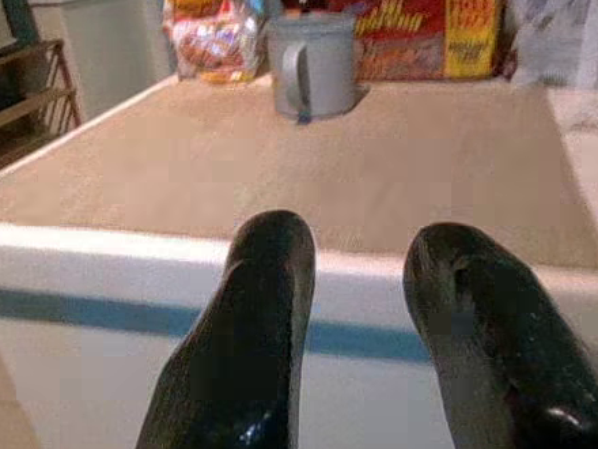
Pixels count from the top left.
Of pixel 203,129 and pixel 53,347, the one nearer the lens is pixel 53,347.
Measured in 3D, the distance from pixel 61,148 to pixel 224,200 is 21cm.
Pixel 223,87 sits 62cm from the camera.
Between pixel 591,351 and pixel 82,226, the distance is 34cm.
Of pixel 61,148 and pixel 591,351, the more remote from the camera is pixel 61,148.
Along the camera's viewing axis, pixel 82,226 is 35cm out.
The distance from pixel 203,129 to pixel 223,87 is 14cm.
